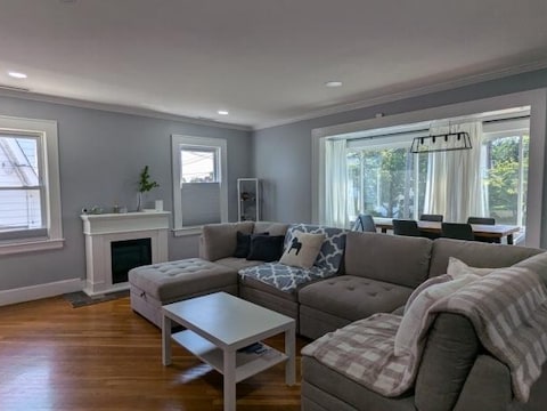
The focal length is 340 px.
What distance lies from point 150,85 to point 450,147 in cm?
422

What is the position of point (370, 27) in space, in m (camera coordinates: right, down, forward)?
(0.68, -1.23, 2.35)

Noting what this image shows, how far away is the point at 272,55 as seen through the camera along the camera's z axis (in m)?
2.84

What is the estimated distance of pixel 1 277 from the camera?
391 cm

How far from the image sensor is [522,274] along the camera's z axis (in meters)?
1.51

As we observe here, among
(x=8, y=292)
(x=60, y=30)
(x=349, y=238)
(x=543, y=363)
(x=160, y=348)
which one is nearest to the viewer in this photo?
(x=543, y=363)

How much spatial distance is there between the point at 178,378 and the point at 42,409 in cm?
78

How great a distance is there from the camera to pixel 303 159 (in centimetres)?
533

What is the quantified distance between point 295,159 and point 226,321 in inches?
142

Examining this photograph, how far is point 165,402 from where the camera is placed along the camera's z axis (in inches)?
83.7

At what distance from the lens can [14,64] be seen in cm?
304

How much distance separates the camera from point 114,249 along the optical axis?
4457 mm

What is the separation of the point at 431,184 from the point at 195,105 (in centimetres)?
371

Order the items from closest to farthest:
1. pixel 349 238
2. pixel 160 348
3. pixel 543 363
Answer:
pixel 543 363 < pixel 160 348 < pixel 349 238

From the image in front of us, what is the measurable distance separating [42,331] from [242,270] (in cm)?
189

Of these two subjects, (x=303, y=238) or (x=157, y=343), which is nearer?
(x=157, y=343)

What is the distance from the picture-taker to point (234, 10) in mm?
2119

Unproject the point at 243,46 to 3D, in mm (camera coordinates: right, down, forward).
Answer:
(-231, -1232, 2652)

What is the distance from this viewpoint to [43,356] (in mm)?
2713

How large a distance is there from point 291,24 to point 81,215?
355cm

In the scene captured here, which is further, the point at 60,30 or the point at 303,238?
the point at 303,238

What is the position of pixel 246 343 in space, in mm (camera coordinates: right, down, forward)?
(-155, 806, 2011)
